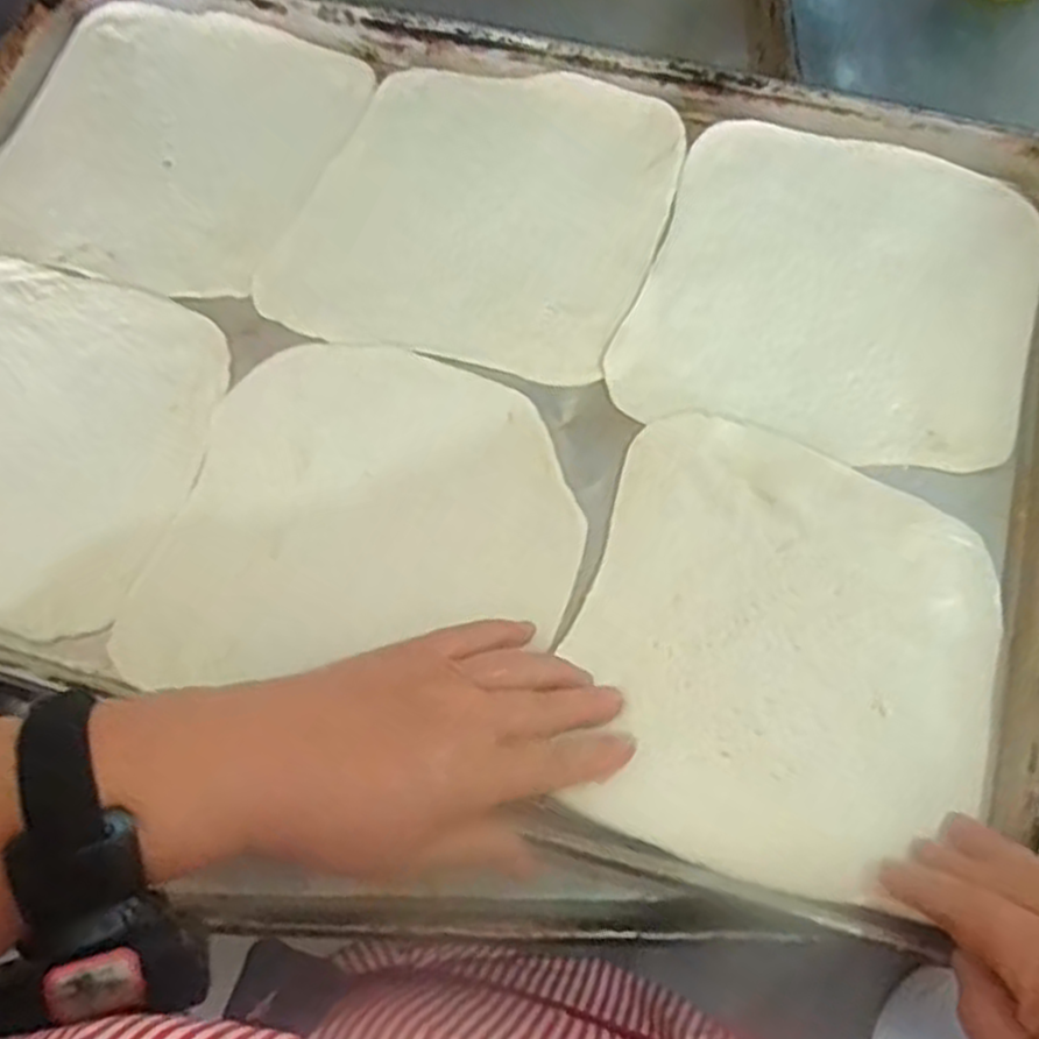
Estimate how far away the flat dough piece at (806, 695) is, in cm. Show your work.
Edge pixels: (560, 642), (982, 790)
Actual size ≈ 19.9 cm
Size in the image = √((982 − 560)² + (790 − 642)²) = 447 px
Focal length ≈ 900 px
Depth = focal length × actual size ÷ size in the image = 900 × 19.9 ÷ 447 = 40.1 cm
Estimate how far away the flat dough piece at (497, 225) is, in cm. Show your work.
Edge pixels: (318, 181), (656, 250)
Actual size ≈ 18.8 cm
Size in the image = √((656 − 318)² + (250 − 181)²) = 345 px
Depth = focal length × actual size ÷ size in the image = 900 × 18.8 ÷ 345 = 49.0 cm
